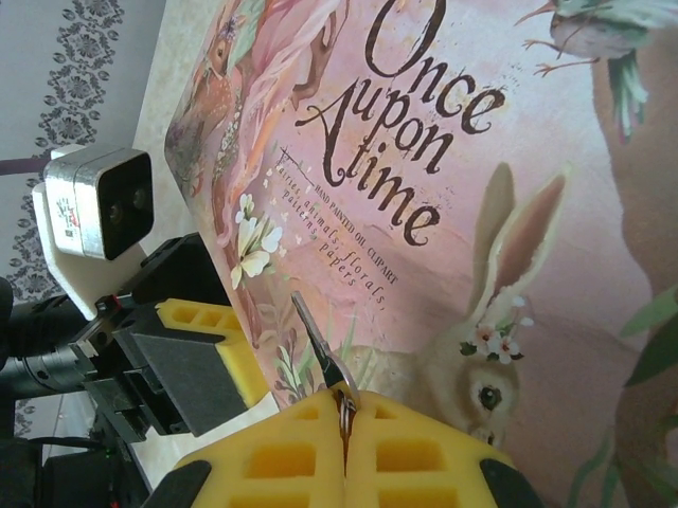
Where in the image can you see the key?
(315, 339)

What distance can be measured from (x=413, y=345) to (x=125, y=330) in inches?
4.82

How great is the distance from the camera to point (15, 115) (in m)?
0.558

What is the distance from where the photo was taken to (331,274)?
0.120 m

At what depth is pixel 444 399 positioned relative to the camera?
0.088m

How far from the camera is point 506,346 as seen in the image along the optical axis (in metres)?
0.080

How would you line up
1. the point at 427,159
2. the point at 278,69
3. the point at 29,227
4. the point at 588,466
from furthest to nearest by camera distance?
the point at 29,227 → the point at 278,69 → the point at 427,159 → the point at 588,466

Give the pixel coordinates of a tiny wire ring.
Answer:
(341,375)

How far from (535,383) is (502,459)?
0.017 meters

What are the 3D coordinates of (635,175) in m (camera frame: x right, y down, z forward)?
(0.049, -0.014, 0.068)

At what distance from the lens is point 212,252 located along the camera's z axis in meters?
0.175

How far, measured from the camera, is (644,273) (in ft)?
0.214

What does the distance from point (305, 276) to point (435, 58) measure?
0.070m

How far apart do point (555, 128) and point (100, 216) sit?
166 millimetres

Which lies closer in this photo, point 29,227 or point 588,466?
point 588,466

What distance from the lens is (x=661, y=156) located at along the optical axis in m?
0.066

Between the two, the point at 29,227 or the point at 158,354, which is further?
the point at 29,227

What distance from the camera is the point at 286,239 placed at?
0.455ft

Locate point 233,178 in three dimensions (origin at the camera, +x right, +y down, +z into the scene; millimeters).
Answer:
(-44, -33, 172)
